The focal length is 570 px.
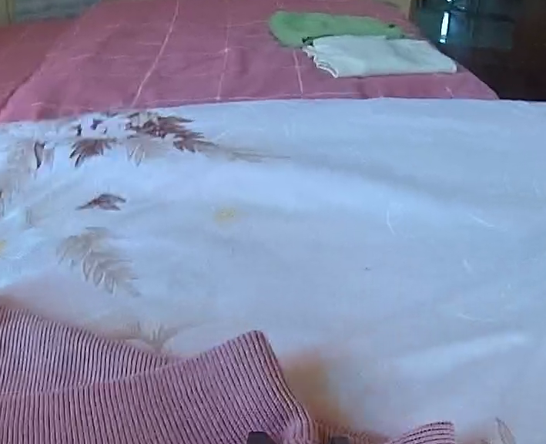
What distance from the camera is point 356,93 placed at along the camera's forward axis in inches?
39.45

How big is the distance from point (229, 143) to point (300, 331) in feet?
0.452

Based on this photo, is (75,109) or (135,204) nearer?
(135,204)

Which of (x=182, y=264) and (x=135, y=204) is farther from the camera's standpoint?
(x=135, y=204)

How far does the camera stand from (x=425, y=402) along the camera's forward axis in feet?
0.557

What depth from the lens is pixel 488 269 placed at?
0.732 feet

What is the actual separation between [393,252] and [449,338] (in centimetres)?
5.0

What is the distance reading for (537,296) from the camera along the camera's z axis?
0.211 meters

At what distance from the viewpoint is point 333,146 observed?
302mm

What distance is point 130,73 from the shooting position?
108.9cm

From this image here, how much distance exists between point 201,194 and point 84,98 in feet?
2.660

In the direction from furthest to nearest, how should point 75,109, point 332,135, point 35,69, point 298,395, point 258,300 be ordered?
point 35,69, point 75,109, point 332,135, point 258,300, point 298,395

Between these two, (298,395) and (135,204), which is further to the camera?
(135,204)

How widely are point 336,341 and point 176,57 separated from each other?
3.530ft

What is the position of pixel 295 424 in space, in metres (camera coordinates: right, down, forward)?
(0.005, 0.048, 0.132)

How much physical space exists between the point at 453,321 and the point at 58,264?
0.522 ft

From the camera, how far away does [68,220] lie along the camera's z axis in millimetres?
254

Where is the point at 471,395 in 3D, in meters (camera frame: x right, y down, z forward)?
(0.064, 0.055, 0.172)

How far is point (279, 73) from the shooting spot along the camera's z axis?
3.544 feet

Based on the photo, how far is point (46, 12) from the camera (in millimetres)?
2125

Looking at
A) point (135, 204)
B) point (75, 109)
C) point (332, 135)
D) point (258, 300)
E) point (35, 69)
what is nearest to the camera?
point (258, 300)

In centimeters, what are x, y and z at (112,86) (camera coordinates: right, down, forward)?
(-29.8, -25.8, 102.8)

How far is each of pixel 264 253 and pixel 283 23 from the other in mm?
1250
